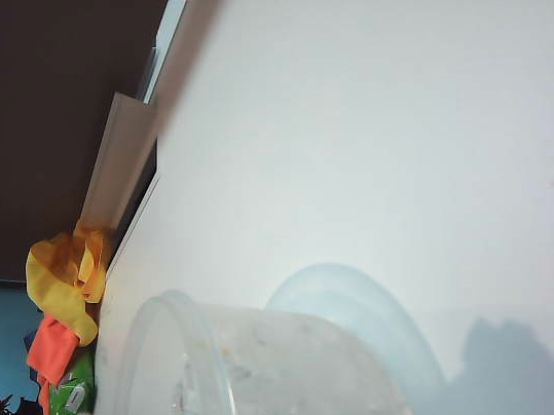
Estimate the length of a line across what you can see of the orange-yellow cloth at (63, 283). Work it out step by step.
Physical size: about 13.4 cm
Edges: (27, 278), (102, 289)
Size in the image = sqrt((102 - 27)^2 + (289 - 278)^2) = 76 px
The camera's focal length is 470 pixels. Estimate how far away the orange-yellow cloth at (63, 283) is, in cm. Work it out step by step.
Depth = focal length * physical size / size in the image = 470 * 13.4 / 76 = 82.9 cm
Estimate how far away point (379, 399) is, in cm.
16.2
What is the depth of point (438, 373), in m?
0.15
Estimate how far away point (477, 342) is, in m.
0.14
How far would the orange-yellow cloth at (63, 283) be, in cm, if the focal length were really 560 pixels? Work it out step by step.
Depth = focal length * physical size / size in the image = 560 * 13.4 / 76 = 98.7 cm
